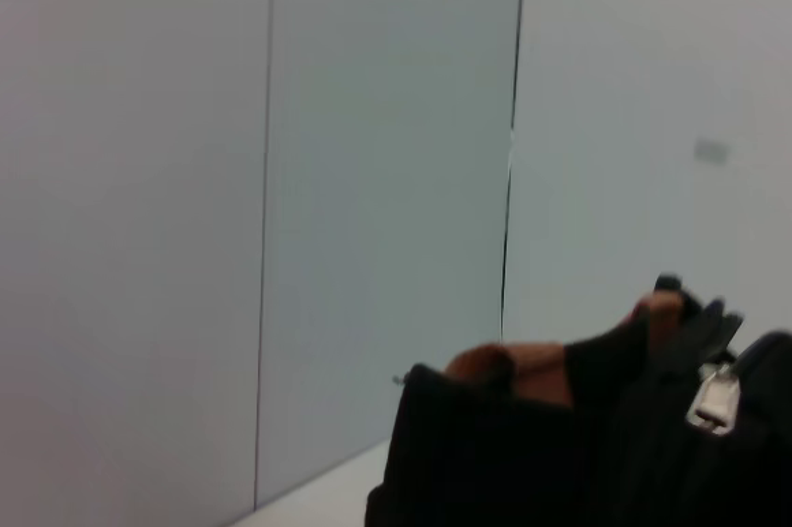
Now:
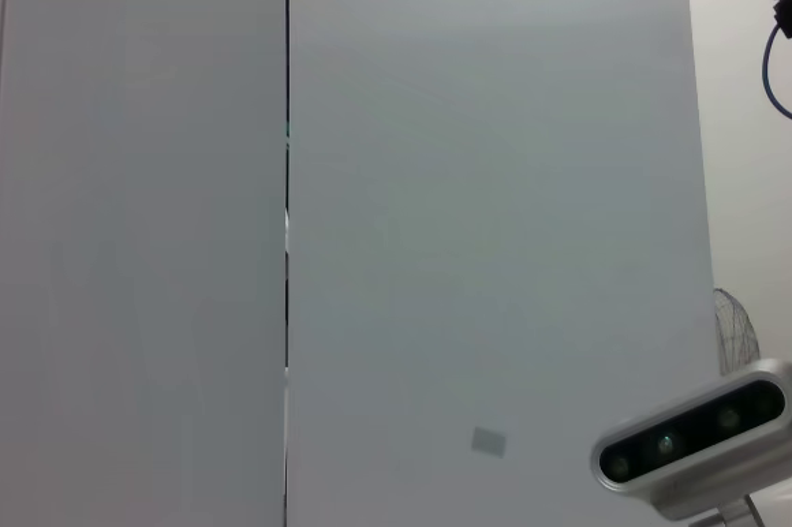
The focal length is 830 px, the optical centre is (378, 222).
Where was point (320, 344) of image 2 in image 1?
[550, 58]
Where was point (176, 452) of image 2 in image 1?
[419, 132]
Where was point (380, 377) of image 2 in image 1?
[606, 90]
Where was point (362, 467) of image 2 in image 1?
[582, 171]
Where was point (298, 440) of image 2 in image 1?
[524, 145]
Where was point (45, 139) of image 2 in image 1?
out of view
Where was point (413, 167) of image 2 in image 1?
out of view
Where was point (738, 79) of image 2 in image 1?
out of view
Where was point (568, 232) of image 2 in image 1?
out of view
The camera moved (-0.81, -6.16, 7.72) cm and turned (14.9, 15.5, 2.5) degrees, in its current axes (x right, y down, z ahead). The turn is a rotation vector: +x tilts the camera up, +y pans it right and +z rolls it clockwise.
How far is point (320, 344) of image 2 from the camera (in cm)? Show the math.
Match in image 1: (550, 58)
Lens distortion: small
With the camera's turn undone = (550, 58) rotated by (-14.9, -15.5, -2.5) degrees = (318, 276)
Shift in y = 276 - 344 = -68 px
Pixels from centre = 276 - 222 = 54 px
Depth = (focal length * move down - pixels from centre * move ahead) / shift = (830 * (-6.16) - 54 * 7.72) / (-68) = (-5112.8 - 416.88) / (-68) = -5529.68 / (-68) = 81.3 cm
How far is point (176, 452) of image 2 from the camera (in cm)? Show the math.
Match in image 1: (419, 132)
Lens distortion: small
With the camera's turn undone = (419, 132) rotated by (-14.9, -15.5, -2.5) degrees = (190, 354)
Shift in y = 354 - 452 = -98 px
Pixels from centre = 354 - 222 = 132 px
Depth = (focal length * move down - pixels from centre * move ahead) / shift = (830 * (-6.16) - 132 * 7.72) / (-98) = (-5112.8 - 1019.04) / (-98) = -6131.84 / (-98) = 62.6 cm
